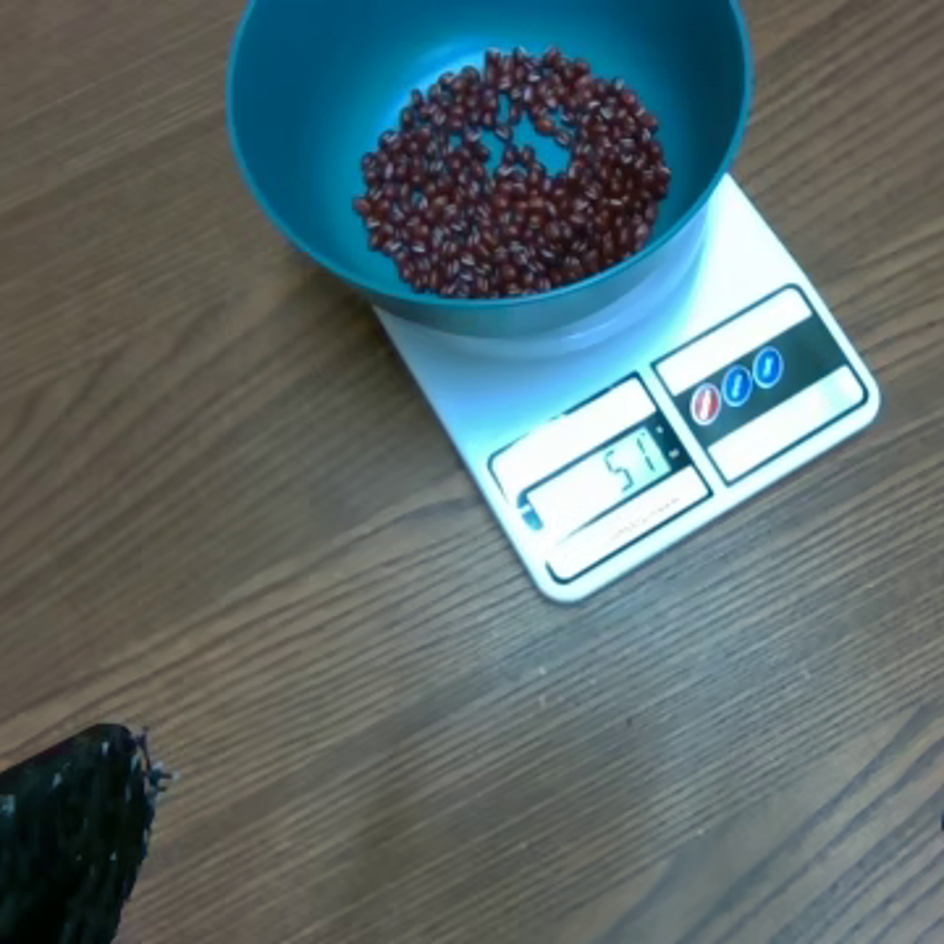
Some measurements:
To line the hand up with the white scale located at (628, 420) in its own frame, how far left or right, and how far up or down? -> Go 0.024 meters right and 0.052 meters down.
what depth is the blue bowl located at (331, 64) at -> Roughly 0.311 meters.
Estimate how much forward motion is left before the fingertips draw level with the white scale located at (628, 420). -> 0.230 meters along the approach axis.
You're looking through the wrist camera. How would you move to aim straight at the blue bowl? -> Adjust 0.086 meters left and 0.071 meters up.
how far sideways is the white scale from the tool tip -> 0.024 meters right, approximately.
